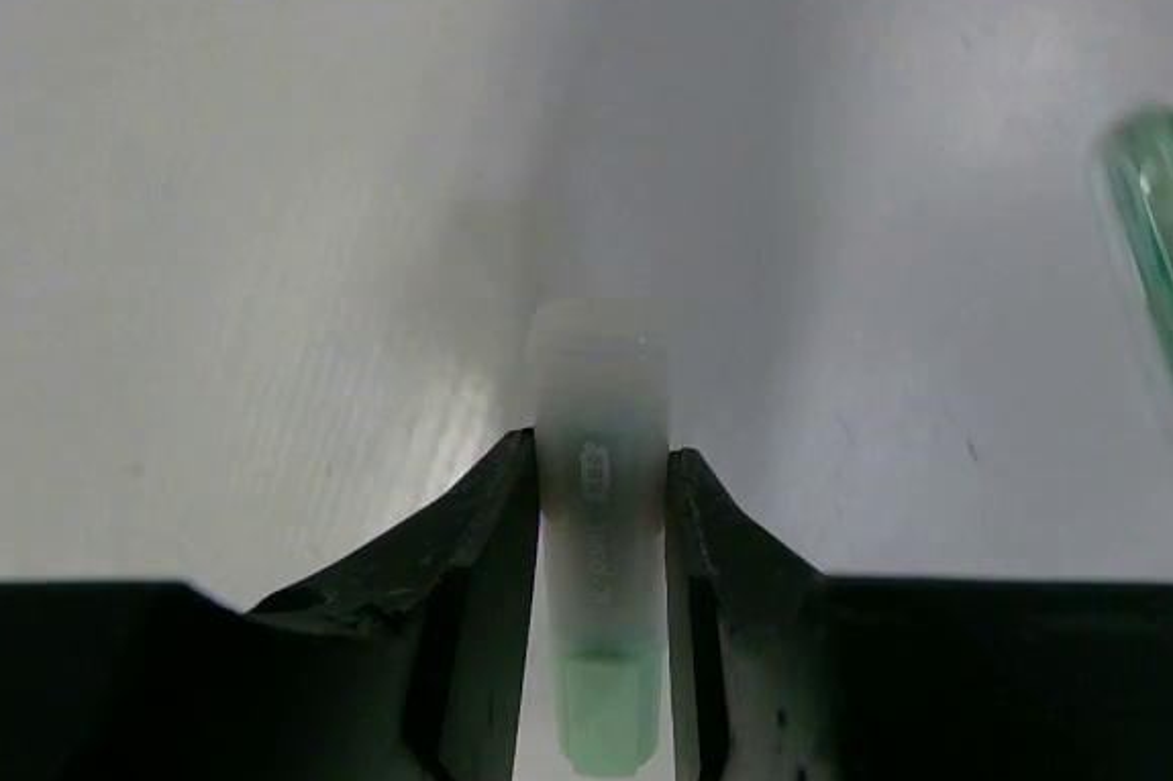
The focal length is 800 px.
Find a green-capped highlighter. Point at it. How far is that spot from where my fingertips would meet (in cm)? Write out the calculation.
Where the fingertips would meet: at (601, 460), depth ≈ 14.9 cm
Green-capped highlighter: at (596, 351), depth ≈ 13.9 cm
Forward = object depth − fingertip depth = 13.9 − 14.9 = -1.0 cm
Right of the fingertips ≈ -0.1 cm
Down from the fingertips ≈ -2.0 cm
Distance = √(forward² + right² + down²) = √((-1.0)² + (-0.1)² + (-2.0)²) = 2.2 cm
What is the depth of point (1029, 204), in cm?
19.1
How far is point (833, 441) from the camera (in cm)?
20.1
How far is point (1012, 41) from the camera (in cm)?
18.3
